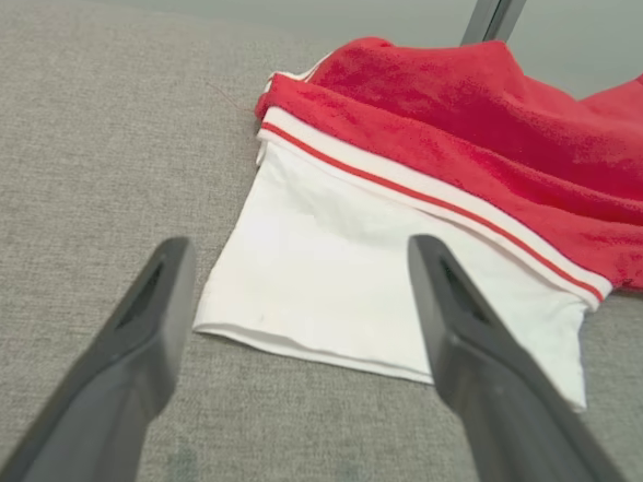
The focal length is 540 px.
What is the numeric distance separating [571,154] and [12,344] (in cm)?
23.7

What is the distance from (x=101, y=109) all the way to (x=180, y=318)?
0.670 feet

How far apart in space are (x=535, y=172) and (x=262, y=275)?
13.6cm

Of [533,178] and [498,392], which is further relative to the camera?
[533,178]

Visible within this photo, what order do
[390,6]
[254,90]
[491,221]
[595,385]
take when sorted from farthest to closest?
1. [390,6]
2. [254,90]
3. [491,221]
4. [595,385]

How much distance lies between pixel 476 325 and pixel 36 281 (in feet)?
0.511

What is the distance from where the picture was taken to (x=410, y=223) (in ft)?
0.733

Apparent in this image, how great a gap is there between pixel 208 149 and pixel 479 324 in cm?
19.2

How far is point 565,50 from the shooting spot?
73.9 centimetres

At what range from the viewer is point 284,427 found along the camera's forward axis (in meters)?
0.164

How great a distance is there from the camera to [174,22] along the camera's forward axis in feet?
1.190

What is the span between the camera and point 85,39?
1.039ft

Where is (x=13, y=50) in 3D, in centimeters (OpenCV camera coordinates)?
(-17.2, -10.6, 29.0)

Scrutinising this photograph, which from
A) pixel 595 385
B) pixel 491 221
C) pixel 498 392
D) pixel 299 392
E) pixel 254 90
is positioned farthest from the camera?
pixel 254 90

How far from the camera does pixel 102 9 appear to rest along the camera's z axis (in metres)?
0.359

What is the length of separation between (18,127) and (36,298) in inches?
4.02

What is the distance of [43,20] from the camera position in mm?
330

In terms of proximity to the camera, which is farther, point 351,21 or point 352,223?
point 351,21

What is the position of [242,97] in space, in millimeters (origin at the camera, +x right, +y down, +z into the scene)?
(-43, -78, 292)

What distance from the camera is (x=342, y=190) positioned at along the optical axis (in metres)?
0.228

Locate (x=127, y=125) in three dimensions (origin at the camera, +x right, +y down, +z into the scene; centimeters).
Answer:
(-9.3, -5.5, 25.3)

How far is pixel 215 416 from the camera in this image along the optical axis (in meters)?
0.162

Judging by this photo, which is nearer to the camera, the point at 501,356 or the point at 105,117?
the point at 501,356
